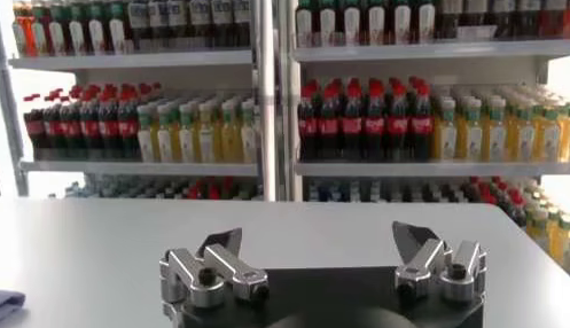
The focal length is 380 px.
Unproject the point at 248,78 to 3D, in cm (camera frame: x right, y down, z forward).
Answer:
(-14.6, -34.6, 154.0)

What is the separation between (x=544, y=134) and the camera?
1056 millimetres

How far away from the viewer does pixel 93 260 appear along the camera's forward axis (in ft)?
1.79

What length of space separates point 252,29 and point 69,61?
0.69 meters

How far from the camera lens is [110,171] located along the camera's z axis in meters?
1.35

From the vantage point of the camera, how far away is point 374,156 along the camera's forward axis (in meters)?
1.19

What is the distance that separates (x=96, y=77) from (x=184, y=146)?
2.202 feet

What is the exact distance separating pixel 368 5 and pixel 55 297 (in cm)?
105.4

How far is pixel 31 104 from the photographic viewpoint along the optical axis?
4.604 feet

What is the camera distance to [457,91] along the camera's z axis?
1266 millimetres

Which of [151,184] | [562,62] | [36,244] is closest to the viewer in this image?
[36,244]

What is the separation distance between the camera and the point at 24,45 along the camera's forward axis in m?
1.36

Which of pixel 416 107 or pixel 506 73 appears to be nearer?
pixel 416 107

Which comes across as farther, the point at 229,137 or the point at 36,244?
the point at 229,137

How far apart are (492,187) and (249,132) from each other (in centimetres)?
83.0

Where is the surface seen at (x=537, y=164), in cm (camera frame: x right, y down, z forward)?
(74.3, 0.2, 106.6)

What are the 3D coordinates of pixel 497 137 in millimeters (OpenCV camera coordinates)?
(631, -80, 1085)

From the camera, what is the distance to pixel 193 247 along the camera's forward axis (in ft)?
1.85

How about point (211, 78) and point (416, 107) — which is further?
point (211, 78)

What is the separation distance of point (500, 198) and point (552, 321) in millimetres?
918

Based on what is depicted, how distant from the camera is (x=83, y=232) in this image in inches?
24.93

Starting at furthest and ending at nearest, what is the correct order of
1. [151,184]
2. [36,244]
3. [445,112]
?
[151,184] → [445,112] → [36,244]

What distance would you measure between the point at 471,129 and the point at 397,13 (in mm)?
409
